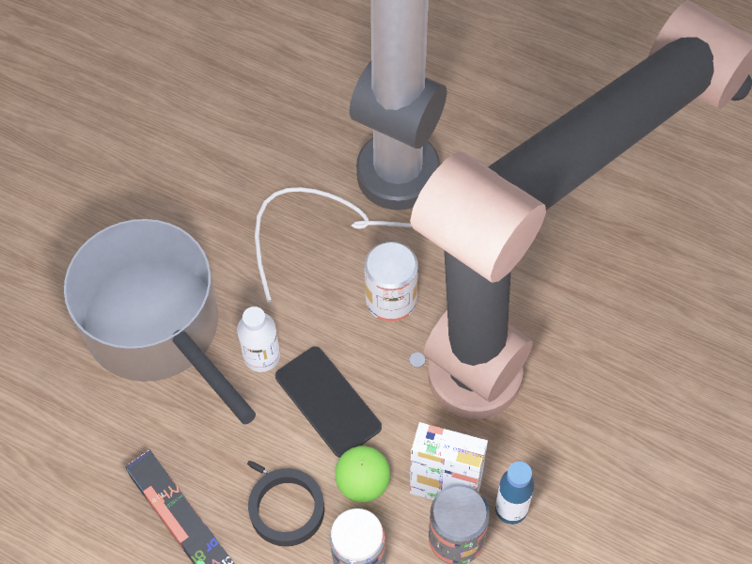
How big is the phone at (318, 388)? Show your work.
Actual size ≈ 16.0 cm
Edge pixels: (294, 358), (362, 444)
Apparent size = √((362 - 294)² + (444 - 358)²) = 110 px
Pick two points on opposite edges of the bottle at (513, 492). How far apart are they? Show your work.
Actual size ≈ 4.1 cm
Edge pixels: (499, 489), (531, 496)
Apparent size = √((531 - 499)² + (496 - 489)²) = 33 px
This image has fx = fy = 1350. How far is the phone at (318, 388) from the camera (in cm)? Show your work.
Depth = focal length × actual size / apparent size = 1350 × 16.0 / 110 = 196.4 cm
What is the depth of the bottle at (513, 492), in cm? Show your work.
Depth = focal length × actual size / apparent size = 1350 × 4.1 / 33 = 167.7 cm
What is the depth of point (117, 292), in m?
1.959
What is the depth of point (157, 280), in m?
1.968
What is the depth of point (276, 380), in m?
1.889
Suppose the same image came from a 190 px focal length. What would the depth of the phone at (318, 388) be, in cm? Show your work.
Depth = focal length × actual size / apparent size = 190 × 16.0 / 110 = 27.6 cm
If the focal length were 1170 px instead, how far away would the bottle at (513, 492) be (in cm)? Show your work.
Depth = focal length × actual size / apparent size = 1170 × 4.1 / 33 = 145.4 cm
